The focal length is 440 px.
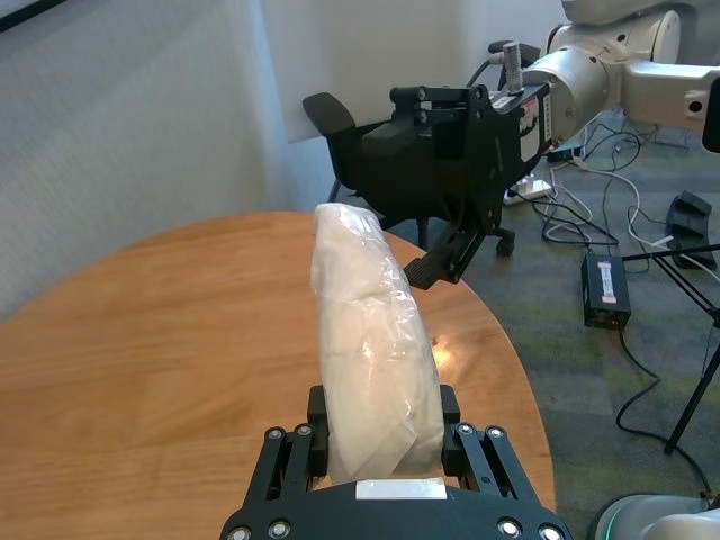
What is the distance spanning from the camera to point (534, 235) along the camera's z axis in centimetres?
157.0

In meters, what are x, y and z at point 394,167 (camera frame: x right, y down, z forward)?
(0.103, -0.280, 1.151)

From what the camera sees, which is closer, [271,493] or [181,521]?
[271,493]

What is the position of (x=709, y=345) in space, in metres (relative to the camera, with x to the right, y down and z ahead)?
(0.973, 0.196, 1.200)

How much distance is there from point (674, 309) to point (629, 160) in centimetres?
81.0

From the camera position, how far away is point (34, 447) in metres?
0.39

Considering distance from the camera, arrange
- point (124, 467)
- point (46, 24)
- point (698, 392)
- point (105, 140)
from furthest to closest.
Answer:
point (698, 392)
point (105, 140)
point (46, 24)
point (124, 467)

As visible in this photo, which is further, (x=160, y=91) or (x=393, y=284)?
(x=160, y=91)

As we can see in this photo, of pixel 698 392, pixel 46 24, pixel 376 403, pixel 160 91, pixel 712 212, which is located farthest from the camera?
pixel 712 212

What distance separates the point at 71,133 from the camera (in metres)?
0.60

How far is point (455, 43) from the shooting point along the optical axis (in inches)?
44.18

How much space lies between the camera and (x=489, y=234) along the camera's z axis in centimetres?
26.5

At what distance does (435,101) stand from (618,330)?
1302 millimetres

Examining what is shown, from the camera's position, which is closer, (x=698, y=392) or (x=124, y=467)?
(x=124, y=467)

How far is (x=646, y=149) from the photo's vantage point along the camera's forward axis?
185.7cm

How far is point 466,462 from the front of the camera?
131 millimetres

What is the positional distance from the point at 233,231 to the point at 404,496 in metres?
0.50

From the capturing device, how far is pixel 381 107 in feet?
3.99

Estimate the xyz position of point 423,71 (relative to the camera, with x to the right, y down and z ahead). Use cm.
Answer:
(18.2, -53.7, 116.2)

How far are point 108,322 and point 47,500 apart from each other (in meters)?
0.19

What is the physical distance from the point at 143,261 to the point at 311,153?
1104 millimetres

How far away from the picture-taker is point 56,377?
443 millimetres

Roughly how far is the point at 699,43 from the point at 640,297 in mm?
1214
